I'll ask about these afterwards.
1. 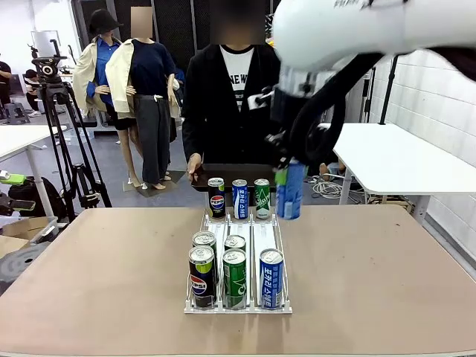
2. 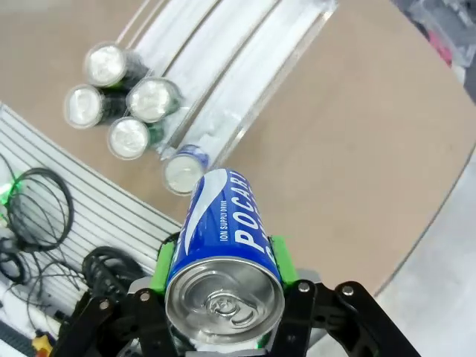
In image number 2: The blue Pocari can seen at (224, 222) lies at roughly 127 mm from the camera.
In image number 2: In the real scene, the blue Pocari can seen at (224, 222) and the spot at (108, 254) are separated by 628 mm, point to point.
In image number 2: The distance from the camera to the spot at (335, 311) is 95 mm.
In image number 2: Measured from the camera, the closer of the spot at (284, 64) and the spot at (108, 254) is the spot at (284, 64).
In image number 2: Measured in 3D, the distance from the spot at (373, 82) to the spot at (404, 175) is 203 mm.
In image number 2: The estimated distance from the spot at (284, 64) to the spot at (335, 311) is 407 mm.
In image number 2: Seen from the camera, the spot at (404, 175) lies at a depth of 488 mm.
